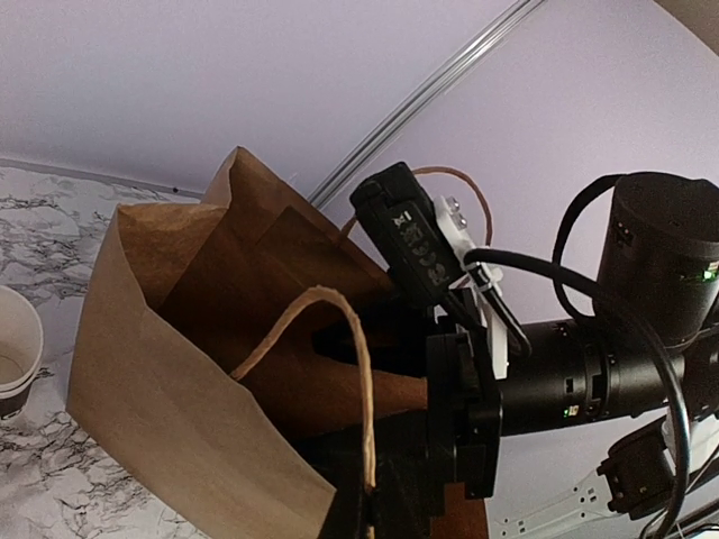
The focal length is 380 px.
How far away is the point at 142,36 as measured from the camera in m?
0.380

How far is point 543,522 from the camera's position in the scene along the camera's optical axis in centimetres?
36.4

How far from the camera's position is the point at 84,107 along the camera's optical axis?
0.410m

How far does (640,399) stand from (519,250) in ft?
1.791

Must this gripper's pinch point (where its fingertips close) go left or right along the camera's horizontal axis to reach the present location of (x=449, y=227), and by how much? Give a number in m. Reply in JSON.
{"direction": "right", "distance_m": 0.029}

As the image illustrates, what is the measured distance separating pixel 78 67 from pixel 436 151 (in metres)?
0.671

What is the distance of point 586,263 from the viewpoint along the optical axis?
588 mm

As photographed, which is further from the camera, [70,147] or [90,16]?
[70,147]

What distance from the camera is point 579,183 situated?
597 millimetres

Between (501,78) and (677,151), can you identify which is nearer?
(677,151)

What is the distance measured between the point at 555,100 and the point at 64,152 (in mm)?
871

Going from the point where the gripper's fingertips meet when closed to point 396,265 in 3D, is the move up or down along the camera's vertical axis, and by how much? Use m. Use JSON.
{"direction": "up", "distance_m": 0.057}

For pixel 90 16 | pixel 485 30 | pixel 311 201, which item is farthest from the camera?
pixel 311 201

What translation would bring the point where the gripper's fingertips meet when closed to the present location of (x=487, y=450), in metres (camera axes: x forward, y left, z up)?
(0.040, -0.046, -0.015)

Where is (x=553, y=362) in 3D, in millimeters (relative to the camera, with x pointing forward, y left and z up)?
(153, -83, -38)

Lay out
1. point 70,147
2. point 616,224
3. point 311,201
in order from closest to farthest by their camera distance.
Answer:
point 616,224 → point 70,147 → point 311,201

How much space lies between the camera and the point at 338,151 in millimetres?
812

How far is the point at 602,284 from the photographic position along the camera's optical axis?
138mm

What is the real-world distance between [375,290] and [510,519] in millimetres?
392

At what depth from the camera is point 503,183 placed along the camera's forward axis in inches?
26.65

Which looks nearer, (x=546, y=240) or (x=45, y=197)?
(x=45, y=197)

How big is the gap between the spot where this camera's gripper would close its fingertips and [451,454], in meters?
0.038

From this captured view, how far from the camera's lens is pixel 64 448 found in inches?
10.51

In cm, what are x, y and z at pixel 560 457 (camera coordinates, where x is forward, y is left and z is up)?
(58.8, -36.0, -33.6)

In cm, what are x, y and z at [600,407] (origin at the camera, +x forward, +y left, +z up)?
(14.8, -11.0, -6.1)

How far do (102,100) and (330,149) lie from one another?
0.487m

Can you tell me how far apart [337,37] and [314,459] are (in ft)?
2.068
